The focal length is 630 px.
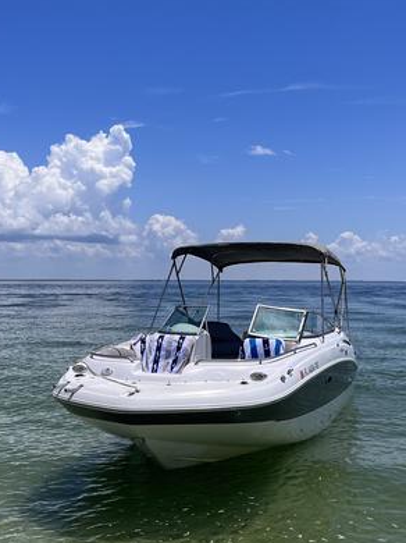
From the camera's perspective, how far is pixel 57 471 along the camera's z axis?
392 inches

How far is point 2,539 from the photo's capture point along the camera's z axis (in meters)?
7.36

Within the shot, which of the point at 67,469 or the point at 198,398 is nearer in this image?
the point at 198,398

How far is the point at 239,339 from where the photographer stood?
40.1ft

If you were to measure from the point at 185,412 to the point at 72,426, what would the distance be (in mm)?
5530

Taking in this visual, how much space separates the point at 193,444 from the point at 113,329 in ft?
86.9

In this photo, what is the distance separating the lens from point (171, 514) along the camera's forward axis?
815 cm

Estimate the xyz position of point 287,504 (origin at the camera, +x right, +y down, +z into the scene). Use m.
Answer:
(1.17, 3.26, 8.61)

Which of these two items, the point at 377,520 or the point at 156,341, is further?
the point at 156,341

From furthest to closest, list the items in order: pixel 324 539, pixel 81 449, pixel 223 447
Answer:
1. pixel 81 449
2. pixel 223 447
3. pixel 324 539

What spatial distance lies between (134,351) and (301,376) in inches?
114

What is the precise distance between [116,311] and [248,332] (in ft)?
140

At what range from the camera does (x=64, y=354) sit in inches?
928

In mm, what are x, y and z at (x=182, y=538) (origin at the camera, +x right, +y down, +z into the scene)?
(-244, 3233, 7455)

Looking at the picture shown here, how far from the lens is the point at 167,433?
8.23 meters

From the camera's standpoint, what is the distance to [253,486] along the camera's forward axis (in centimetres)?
925

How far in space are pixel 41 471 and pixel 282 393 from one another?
4.13 metres

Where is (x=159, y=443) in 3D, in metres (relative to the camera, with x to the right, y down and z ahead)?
(-0.60, 2.35, 8.44)

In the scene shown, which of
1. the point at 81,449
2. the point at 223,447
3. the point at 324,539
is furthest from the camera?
the point at 81,449

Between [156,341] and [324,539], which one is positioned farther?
[156,341]

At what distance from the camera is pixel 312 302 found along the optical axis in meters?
71.0

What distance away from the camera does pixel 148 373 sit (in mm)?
9074

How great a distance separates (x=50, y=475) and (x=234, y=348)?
4042 millimetres
